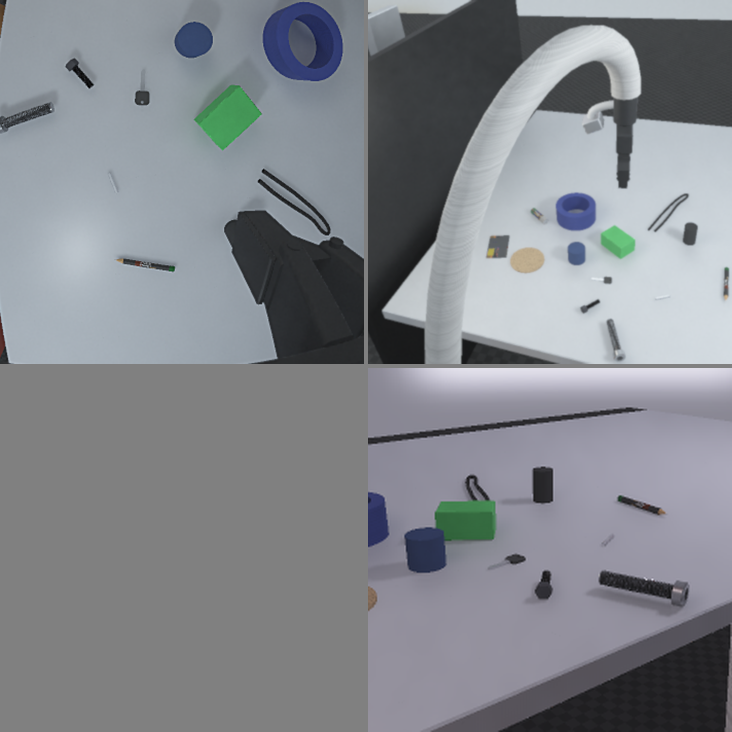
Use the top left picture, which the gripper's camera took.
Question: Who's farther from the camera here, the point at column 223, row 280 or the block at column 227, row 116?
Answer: The point at column 223, row 280, by depth.

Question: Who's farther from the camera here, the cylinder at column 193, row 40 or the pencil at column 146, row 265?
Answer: The pencil, by depth.

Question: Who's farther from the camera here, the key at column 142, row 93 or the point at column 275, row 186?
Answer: The point at column 275, row 186, by depth.

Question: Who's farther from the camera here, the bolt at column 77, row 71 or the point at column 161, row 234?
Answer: The point at column 161, row 234, by depth.

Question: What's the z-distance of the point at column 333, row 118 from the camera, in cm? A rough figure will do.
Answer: Around 43 cm.

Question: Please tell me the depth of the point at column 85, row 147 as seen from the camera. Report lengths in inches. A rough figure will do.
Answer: About 16 in.

